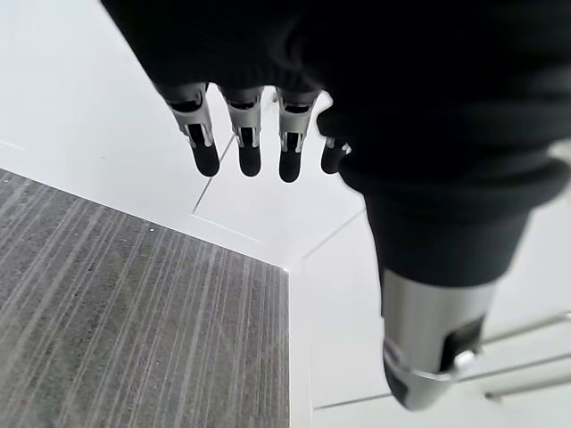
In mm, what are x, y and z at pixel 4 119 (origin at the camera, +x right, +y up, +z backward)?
(-591, 230, -565)

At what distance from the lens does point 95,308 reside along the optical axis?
1.946ft

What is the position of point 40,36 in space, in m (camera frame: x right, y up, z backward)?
(-0.417, 0.327, -0.456)

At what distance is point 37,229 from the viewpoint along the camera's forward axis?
61.6 centimetres

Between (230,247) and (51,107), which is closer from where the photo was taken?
(51,107)

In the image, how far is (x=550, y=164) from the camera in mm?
44

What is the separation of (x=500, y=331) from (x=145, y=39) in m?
0.456

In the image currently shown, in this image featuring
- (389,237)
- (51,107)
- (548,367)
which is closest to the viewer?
(389,237)

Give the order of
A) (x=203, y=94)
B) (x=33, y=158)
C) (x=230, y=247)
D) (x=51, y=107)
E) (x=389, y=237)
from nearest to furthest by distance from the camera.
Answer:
(x=389, y=237) < (x=203, y=94) < (x=51, y=107) < (x=33, y=158) < (x=230, y=247)

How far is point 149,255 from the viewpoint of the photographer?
28.35 inches

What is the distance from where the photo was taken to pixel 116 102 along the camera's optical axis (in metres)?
0.535

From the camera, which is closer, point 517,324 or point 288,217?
point 517,324

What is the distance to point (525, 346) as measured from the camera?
32.7 centimetres

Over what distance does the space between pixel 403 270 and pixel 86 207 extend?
844 mm

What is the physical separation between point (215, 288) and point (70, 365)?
0.337m

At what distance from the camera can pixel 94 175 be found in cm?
66.6

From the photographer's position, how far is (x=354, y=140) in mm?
57

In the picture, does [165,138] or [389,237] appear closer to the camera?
[389,237]

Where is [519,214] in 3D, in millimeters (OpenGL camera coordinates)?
(41, 3, -48)

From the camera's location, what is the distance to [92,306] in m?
0.591

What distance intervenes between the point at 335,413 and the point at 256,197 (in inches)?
20.16

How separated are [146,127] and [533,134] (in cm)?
65.5

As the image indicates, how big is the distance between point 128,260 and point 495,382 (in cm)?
75.2
